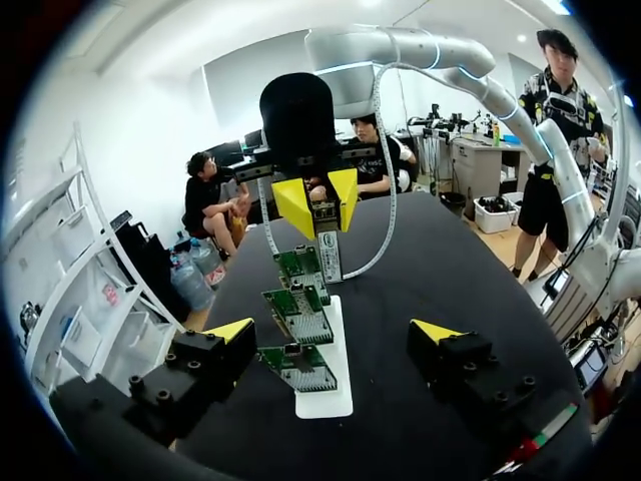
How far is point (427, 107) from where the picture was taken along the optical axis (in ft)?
7.208

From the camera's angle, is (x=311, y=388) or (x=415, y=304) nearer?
(x=311, y=388)

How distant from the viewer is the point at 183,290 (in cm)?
134.8

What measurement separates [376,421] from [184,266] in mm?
1683

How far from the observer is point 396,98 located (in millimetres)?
2183

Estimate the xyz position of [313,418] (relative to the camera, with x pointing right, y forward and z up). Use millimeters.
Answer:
(-23, 217, -238)

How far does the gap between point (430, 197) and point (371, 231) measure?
28.4 cm

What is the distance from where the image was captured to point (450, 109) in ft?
7.115

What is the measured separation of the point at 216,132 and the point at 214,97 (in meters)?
0.547

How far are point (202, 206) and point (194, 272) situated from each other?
54.7 centimetres

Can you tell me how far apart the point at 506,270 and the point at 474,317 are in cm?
15.9

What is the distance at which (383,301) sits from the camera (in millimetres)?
372

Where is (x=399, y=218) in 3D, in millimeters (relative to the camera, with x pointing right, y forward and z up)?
(201, 595, 77)

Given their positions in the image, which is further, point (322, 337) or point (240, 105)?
point (240, 105)

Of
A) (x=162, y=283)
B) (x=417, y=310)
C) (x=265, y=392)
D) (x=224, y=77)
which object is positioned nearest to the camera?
(x=265, y=392)

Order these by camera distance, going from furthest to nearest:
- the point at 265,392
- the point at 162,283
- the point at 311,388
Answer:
the point at 162,283
the point at 265,392
the point at 311,388

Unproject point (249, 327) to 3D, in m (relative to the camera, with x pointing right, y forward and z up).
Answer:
(-0.043, 0.100, -0.044)

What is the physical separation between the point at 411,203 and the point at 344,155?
0.533 meters

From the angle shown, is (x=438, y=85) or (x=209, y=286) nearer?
(x=209, y=286)

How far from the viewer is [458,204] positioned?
62.39 inches

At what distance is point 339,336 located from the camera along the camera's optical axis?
329 mm

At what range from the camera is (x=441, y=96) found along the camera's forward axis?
2082 mm

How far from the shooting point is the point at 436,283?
37.4 cm
